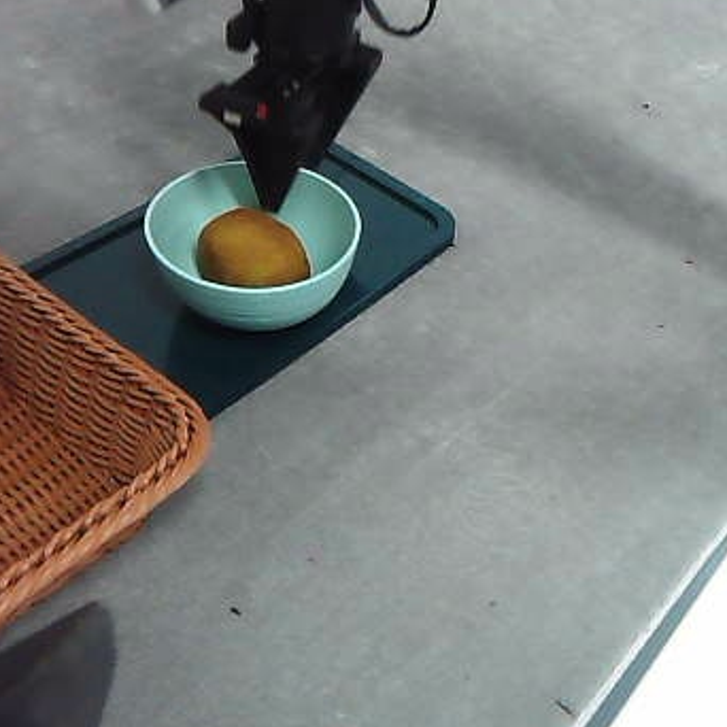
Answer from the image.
Measured from the camera's view, what's the offset of the yellow-orange fruit at [254, 247] from the mint-green bowl at [237, 307] in left/right, up/down and forward/back? 0.005 meters right, then 0.036 meters up, then 0.018 meters forward
Looking at the gripper camera image, is the yellow-orange fruit narrower than 0.082 meters? yes
